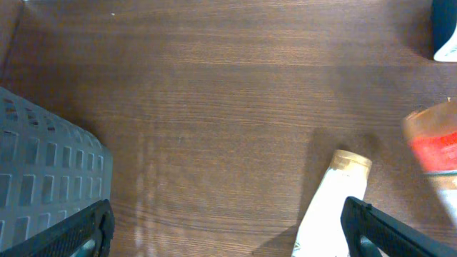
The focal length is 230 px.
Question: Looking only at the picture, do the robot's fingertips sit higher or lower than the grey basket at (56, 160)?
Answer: Lower

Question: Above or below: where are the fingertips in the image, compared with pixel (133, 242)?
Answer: Above

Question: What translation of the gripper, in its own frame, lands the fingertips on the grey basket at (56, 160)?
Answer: Left 184mm / down 66mm / forward 133mm

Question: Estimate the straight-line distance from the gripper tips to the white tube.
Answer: 260mm

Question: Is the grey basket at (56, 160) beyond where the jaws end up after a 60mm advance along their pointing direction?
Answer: Yes

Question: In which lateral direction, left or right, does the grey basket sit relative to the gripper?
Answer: Left

